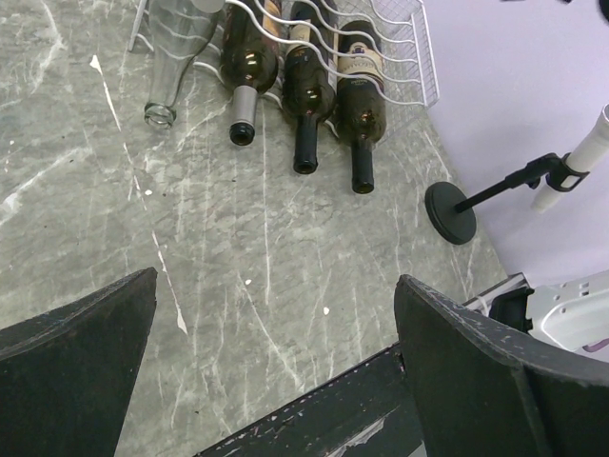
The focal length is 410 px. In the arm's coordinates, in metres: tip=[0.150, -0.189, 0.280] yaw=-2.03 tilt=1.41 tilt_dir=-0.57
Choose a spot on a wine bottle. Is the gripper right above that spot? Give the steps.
Wine bottle: pixel (248, 64)
Where the gripper would land: (108, 372)
Offset right in the picture ≈ 0.072 m
Offset up in the picture ≈ 0.353 m
Picture right, in the arm's axes = (cos(yaw), sin(yaw)) = (cos(-2.03), sin(-2.03)) = (-0.443, -0.896)
Picture up, in the arm's axes = (-sin(yaw), cos(yaw)) = (0.896, -0.443)
Move = offset right × picture right + offset up × picture up = 0.072 × (-0.443, -0.896) + 0.353 × (0.896, -0.443) = (0.284, -0.221) m
Goal = tip + move = (0.150, -0.189) + (0.284, -0.221) = (0.434, -0.410) m
Distance to move = √(0.284² + (-0.221)²) = 0.360 m
Lined up (within 0.02 m)? 0.360 ≥ 0.02, so no
